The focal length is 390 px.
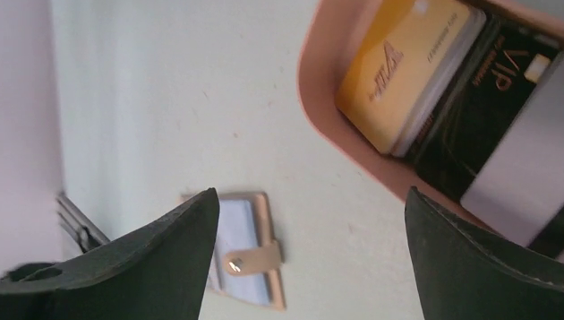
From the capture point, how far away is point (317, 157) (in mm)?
286

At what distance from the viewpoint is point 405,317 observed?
245 millimetres

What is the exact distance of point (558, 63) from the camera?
15.2 cm

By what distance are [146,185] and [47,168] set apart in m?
0.453

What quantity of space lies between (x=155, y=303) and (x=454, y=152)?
0.521 feet

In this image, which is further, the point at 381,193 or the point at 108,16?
the point at 108,16

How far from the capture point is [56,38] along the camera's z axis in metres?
0.744

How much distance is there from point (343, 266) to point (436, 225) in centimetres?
18.1

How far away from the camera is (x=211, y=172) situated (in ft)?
1.306

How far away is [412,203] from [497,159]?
2.72 inches

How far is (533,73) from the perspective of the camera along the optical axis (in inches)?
6.33

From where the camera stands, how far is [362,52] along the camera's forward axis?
22.2cm

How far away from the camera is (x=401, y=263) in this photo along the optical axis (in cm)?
24.3

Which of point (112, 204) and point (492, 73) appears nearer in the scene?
point (492, 73)

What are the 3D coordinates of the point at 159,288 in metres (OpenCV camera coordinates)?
(-0.029, 0.030, 0.095)

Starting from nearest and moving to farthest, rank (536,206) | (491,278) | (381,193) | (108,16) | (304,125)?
(491,278) → (536,206) → (381,193) → (304,125) → (108,16)

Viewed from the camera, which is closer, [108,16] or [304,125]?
[304,125]

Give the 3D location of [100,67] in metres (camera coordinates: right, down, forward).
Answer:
(-0.267, -0.137, 0.593)

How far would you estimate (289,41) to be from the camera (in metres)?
0.292

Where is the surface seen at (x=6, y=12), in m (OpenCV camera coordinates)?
(-0.498, -0.269, 0.735)

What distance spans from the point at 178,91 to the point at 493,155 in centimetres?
33.6

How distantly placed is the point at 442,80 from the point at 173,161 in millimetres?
343

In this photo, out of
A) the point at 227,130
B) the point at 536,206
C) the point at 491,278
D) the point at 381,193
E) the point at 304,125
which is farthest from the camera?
the point at 227,130
